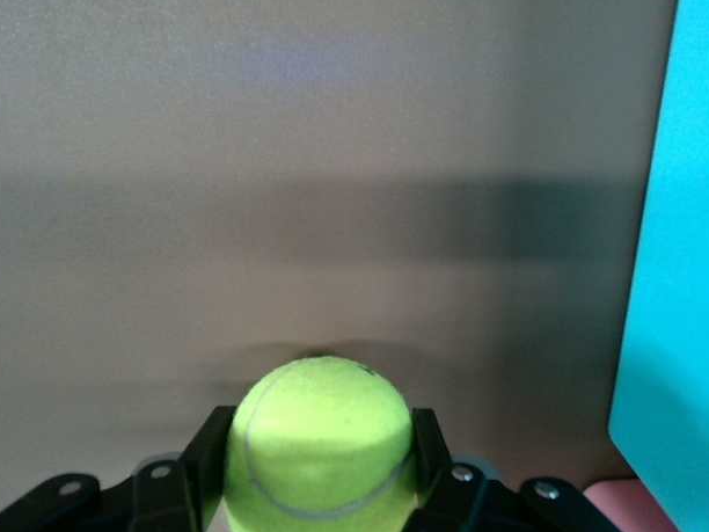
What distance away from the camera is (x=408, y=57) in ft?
0.462

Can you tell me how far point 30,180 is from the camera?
0.464 feet

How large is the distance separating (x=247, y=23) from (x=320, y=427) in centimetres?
12.1

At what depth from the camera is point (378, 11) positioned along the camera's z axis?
0.447ft

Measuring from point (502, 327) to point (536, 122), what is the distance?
0.247 ft

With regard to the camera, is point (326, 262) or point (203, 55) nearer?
point (203, 55)

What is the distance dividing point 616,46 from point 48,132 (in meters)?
0.184

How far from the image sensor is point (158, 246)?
0.496ft

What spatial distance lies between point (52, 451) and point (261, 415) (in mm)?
98

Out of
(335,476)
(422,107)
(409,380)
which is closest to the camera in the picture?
(335,476)

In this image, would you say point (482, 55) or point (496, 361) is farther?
point (496, 361)

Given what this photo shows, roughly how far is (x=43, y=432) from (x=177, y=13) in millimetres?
156

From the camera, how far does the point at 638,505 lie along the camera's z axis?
186mm

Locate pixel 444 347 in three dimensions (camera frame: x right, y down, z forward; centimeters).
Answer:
(3.4, 3.1, 17.2)

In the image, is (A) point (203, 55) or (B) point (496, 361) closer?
(A) point (203, 55)

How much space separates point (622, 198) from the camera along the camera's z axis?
0.529 feet

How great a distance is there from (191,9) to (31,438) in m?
0.163

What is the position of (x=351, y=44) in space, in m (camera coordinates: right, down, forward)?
(-0.001, -0.069, 0.138)

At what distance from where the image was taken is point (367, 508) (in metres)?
0.123

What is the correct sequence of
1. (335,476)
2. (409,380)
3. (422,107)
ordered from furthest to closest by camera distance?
(409,380)
(422,107)
(335,476)

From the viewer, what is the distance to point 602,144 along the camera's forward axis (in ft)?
0.507

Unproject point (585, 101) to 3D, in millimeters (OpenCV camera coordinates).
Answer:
(78, -55, 150)

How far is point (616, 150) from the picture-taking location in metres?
0.156
